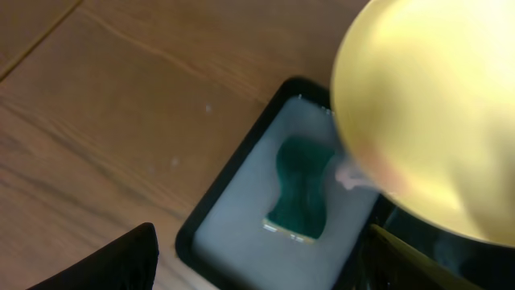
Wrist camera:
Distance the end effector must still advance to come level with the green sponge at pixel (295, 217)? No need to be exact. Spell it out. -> Sixteen centimetres
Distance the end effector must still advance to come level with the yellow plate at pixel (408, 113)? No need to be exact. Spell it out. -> Thirteen centimetres
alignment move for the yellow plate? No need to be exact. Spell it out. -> Right twelve centimetres / up zero centimetres
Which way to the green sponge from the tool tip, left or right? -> Right
